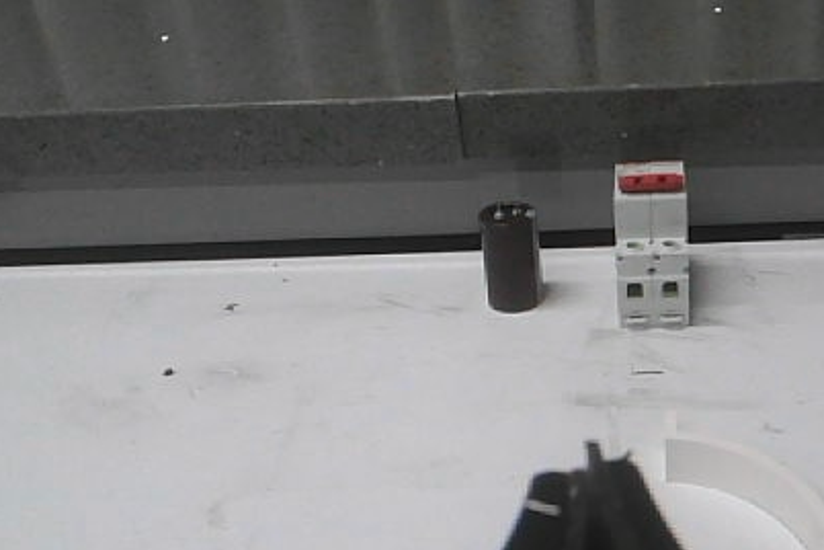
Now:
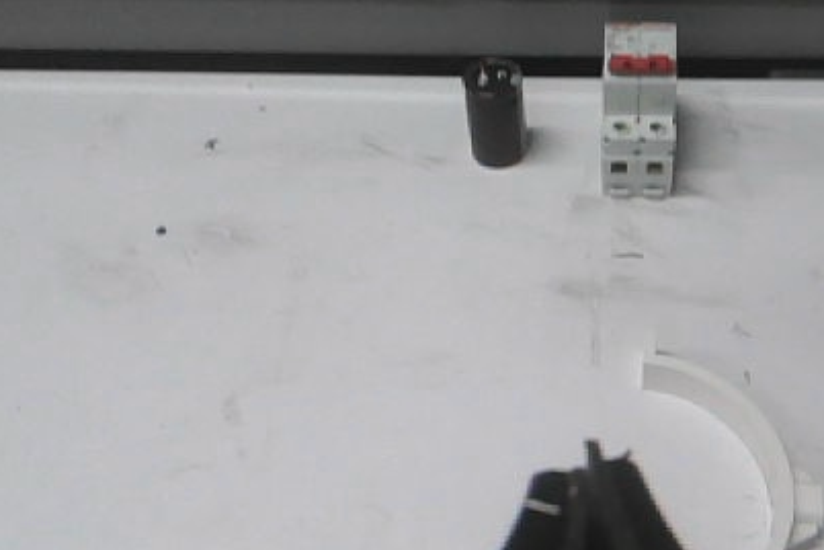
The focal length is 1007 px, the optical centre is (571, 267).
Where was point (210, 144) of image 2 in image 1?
[229, 307]
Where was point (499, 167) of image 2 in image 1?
[514, 311]
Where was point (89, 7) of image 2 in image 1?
[130, 195]
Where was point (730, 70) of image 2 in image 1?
[743, 236]
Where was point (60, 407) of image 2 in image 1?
[33, 518]
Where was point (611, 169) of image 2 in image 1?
[627, 293]
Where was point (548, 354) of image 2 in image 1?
[563, 455]
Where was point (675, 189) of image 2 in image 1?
[693, 320]
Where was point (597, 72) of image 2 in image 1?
[613, 245]
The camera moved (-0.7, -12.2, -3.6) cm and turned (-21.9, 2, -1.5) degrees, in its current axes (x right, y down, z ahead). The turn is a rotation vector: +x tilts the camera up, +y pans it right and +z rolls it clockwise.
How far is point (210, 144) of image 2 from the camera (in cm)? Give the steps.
Same point in image 1: (229, 307)
Lens distortion: small
Without the rotation = (229, 307) rotated by (21.9, -2, 1.5) degrees = (170, -105)
Shift in y = -105 - 144 = -249 px
Pixels from centre = -105 - 267 = -372 px
Depth = (focal length * move down - pixels from centre * move ahead) / shift = (1007 * (-12.2) - (-372) * (-3.6)) / (-249) = (-12285.4 - 1339.2) / (-249) = -13624.6 / (-249) = 54.7 cm
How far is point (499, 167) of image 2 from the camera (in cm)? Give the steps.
Same point in image 1: (514, 311)
Lens distortion: small
Without the rotation = (514, 311) rotated by (21.9, -2, 1.5) degrees = (478, -90)
Shift in y = -90 - 167 = -257 px
Pixels from centre = -90 - 267 = -357 px
Depth = (focal length * move down - pixels from centre * move ahead) / shift = (1007 * (-12.2) - (-357) * (-3.6)) / (-257) = (-12285.4 - 1285.2) / (-257) = -13570.6 / (-257) = 52.8 cm
